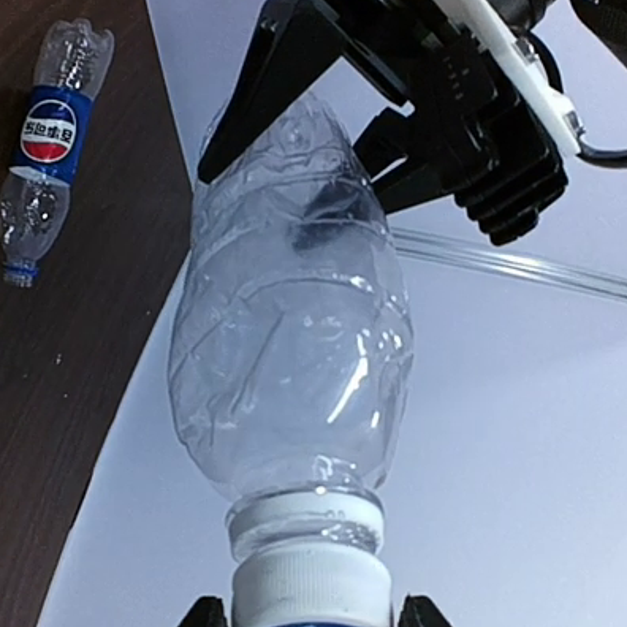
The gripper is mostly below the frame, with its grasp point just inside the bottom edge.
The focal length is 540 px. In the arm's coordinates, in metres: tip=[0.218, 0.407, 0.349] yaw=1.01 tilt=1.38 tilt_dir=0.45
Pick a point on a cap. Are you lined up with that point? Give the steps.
Cap: at (311, 602)
Spot straight below the gripper: (314, 624)
Offset right in the picture ≈ 0.003 m
Offset up in the picture ≈ 0.015 m
Picture right, in the arm's axes = (cos(yaw), sin(yaw)) = (cos(1.01), sin(1.01)) = (0.532, 0.847)
Picture up, in the arm's axes = (-sin(yaw), cos(yaw)) = (-0.847, 0.532)
Move = offset right × picture right + offset up × picture up = 0.003 × (0.532, 0.847) + 0.015 × (-0.847, 0.532) = (-0.011, 0.011) m
New position = tip + move = (0.218, 0.407) + (-0.011, 0.011) = (0.207, 0.418) m
Length of the move = √((-0.011)² + 0.011²) = 0.016 m
Lined up (within 0.02 m)? 0.016 < 0.02, so yes
